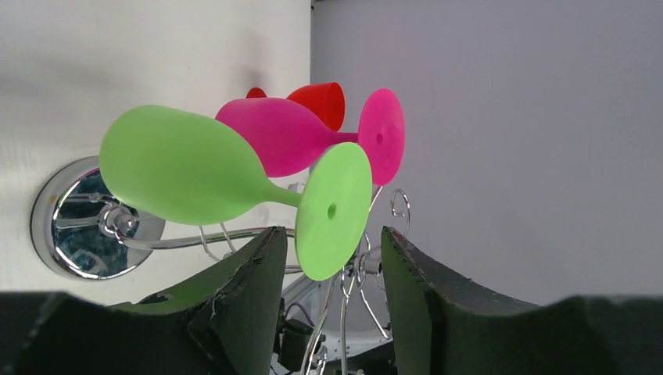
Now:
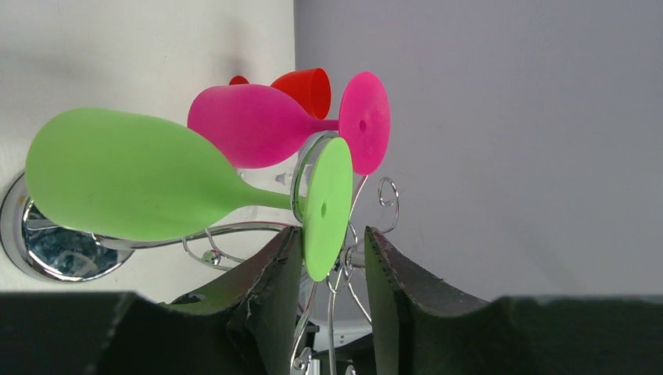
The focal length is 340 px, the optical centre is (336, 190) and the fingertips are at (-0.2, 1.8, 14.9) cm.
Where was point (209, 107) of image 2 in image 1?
[232, 118]
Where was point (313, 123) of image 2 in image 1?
[331, 135]
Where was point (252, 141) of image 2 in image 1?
[274, 151]
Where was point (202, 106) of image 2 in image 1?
[226, 117]
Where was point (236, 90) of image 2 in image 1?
[258, 102]
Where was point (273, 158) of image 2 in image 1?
[291, 167]
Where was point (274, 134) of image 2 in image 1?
[293, 145]
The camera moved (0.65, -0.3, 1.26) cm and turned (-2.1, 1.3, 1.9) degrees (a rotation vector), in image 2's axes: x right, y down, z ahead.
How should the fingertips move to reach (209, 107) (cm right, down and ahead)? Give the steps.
Match in image 1: (232, 118)
Lens distortion: small, but the parallax is too slight for a reliable depth
Depth by eye ≈ 30.9 cm
Right of the camera ≈ -11.7 cm
Down from the camera ≈ -7.6 cm
Offset = (right, down, depth) - fingertips = (-11.7, -7.6, 30.9) - (-0.2, 1.8, 14.9) = (-11.5, -9.4, 16.0) cm
Between the fingers? no
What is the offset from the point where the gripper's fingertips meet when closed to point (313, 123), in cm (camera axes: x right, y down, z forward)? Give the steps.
Match in image 1: (331, 135)
Lens distortion: small
Without the rotation = (331, 135) rotated by (2.1, -1.3, -1.9) degrees = (321, 122)
Parallax in x = 321 - 313 = 8 px, too small to triangulate
Depth by eye ≈ 29.0 cm
Right of the camera = (x - centre x) * depth / focal length = (313 - 336) * 29.0 / 340 = -2.0 cm
Down from the camera = (y - centre y) * depth / focal length = (123 - 190) * 29.0 / 340 = -5.7 cm
Offset = (right, down, depth) - fingertips = (-2.0, -5.7, 29.0) - (-0.2, 1.8, 14.9) = (-1.8, -7.5, 14.1) cm
Between the fingers? no
